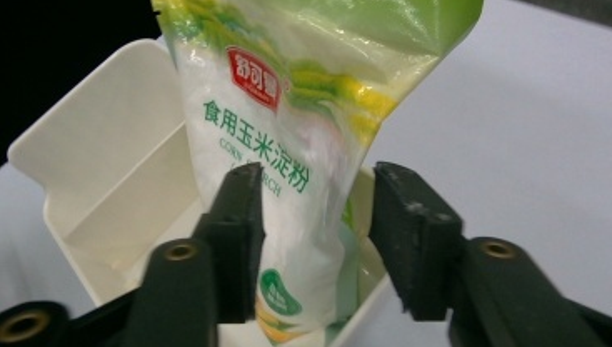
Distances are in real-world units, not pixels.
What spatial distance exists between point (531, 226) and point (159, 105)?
270 mm

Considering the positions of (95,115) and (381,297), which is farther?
(95,115)

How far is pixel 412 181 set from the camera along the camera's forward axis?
90 mm

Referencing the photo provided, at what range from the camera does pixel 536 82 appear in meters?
0.263

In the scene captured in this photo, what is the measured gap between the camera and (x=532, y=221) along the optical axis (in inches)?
8.58

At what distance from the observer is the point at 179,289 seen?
60mm

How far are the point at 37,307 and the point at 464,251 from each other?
3.08 inches

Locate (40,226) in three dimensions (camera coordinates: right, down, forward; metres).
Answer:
(-0.240, 0.048, 0.319)

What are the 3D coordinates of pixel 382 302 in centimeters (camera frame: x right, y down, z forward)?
(4.6, 7.7, 21.5)

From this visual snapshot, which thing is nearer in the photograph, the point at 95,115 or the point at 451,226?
the point at 451,226

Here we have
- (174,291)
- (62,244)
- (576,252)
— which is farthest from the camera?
(62,244)

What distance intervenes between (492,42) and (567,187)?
13.1 cm

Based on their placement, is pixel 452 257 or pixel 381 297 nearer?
pixel 452 257

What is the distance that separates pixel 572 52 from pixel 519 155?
0.097 metres

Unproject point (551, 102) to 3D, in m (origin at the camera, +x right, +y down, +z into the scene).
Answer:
(0.168, -0.049, 0.252)

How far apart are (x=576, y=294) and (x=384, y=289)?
0.100m

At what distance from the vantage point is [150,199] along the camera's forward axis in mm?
255

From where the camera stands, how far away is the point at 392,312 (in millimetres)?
211

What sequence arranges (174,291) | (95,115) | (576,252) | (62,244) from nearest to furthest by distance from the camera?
1. (174,291)
2. (576,252)
3. (62,244)
4. (95,115)

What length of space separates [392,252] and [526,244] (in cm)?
16.6

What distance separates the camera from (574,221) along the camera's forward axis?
21.2 cm

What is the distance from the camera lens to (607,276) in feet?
0.636

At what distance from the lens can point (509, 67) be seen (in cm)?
27.5
